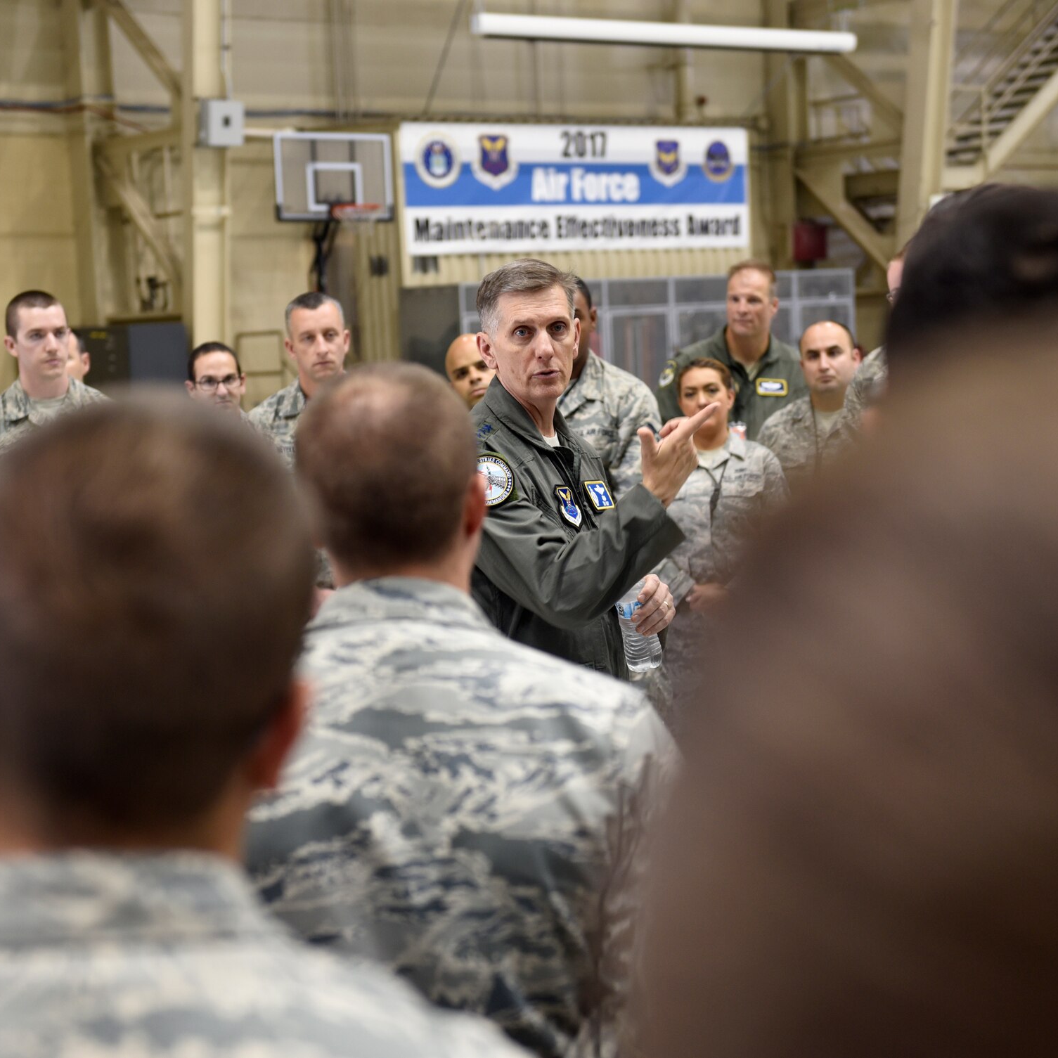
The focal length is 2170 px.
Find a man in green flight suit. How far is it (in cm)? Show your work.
Location: (562, 487)
Endpoints: (514, 262), (602, 670)
Size in pixels = sqrt((602 - 514)^2 + (670 - 262)^2) = 417 px
True size: about 76.9 cm
Distance = focal length * true size / size in pixels = 2170 * 76.9 / 417 = 400.2 cm
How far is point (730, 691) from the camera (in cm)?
213.0
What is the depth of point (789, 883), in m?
2.11
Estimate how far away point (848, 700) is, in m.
2.11
